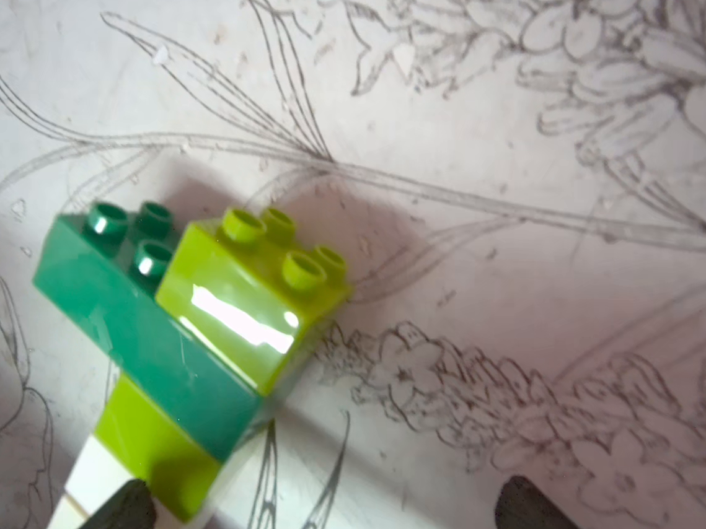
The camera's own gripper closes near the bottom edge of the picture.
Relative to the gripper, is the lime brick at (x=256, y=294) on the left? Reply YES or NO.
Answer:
YES
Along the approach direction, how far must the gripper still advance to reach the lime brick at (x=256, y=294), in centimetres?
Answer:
1.0 centimetres
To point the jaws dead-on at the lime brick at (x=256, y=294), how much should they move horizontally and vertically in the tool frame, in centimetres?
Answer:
1.5 centimetres to the left, 4.6 centimetres up
